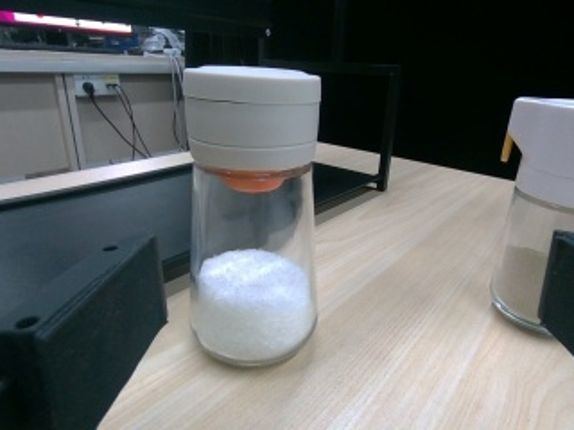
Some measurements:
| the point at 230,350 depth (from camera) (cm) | 16.4 |
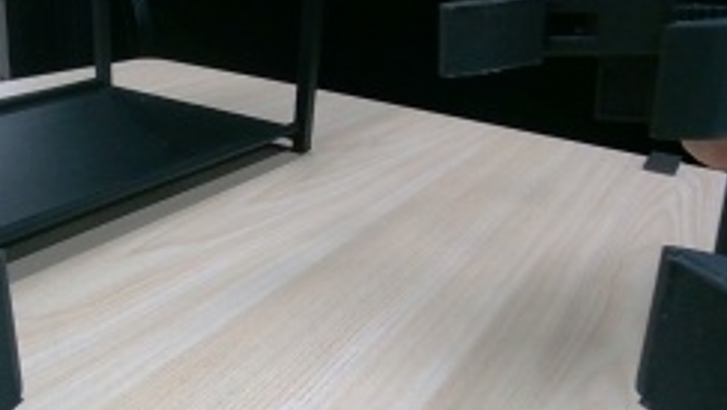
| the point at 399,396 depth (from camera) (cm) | 19.2 |
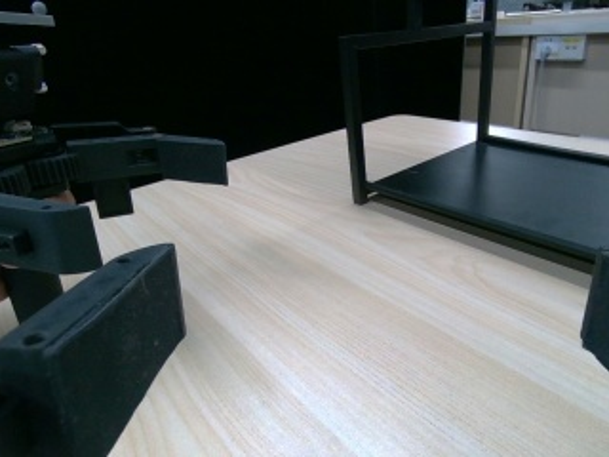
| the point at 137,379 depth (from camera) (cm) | 7.9 |
